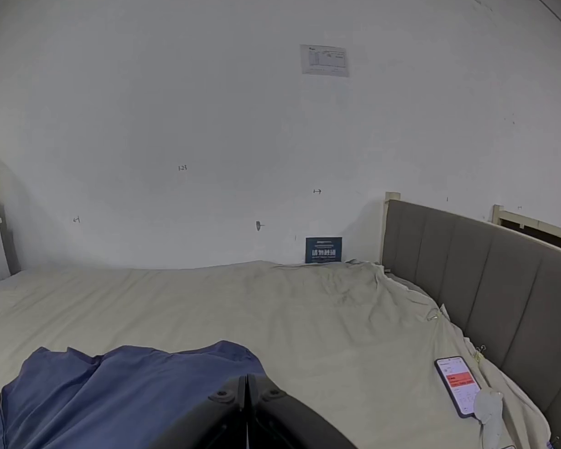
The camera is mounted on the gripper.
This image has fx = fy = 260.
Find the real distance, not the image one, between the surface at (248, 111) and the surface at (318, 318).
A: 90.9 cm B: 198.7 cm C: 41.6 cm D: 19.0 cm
A: 90.9 cm
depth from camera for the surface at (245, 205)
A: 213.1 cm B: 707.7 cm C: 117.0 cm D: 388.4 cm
C: 117.0 cm
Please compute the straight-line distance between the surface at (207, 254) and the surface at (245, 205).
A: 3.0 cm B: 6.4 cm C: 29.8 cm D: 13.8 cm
C: 29.8 cm
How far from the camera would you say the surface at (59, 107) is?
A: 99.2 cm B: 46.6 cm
A: 99.2 cm
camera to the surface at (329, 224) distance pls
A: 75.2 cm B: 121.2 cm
B: 121.2 cm
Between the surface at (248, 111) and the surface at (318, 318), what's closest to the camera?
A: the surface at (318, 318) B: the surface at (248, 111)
A: the surface at (318, 318)
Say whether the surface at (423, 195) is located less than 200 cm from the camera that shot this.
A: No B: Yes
B: Yes
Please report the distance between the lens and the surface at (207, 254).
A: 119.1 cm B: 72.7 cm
A: 119.1 cm
